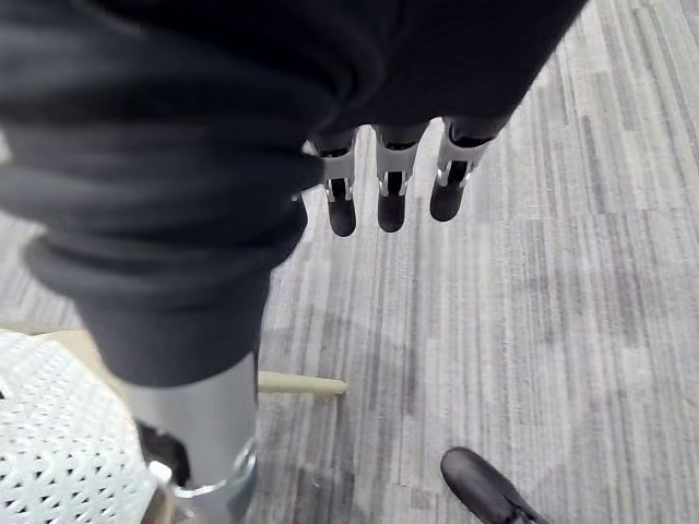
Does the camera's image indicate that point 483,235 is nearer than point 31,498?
No

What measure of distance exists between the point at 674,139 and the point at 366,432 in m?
0.708

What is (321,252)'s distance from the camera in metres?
0.710

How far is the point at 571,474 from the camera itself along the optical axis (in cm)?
48.4

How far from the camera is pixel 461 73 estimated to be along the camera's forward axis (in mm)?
71

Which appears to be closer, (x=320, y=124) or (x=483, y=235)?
(x=320, y=124)

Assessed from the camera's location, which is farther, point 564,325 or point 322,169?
point 564,325

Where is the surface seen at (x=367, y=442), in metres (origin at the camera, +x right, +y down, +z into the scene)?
(0.057, 0.273, 0.575)

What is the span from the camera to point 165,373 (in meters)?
0.067

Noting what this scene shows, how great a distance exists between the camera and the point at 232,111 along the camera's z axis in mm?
50

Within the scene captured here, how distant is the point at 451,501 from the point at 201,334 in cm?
59.5

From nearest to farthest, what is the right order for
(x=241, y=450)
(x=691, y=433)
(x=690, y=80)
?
(x=241, y=450), (x=691, y=433), (x=690, y=80)

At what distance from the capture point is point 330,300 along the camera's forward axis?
2.201ft

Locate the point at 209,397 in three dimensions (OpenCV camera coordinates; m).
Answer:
(-0.026, 0.025, 0.074)

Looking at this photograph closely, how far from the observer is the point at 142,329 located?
0.201 feet

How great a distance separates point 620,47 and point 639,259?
42.0 centimetres

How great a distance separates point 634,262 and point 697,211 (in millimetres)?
125

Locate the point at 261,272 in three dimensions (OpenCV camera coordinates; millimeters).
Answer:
(-14, -1, 66)

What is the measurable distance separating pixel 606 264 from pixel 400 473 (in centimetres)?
46.6

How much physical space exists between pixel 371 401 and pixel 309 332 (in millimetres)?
170

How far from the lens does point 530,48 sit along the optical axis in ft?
0.223

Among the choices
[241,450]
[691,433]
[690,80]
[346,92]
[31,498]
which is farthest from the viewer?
[690,80]

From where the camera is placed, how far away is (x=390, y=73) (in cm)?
6.7
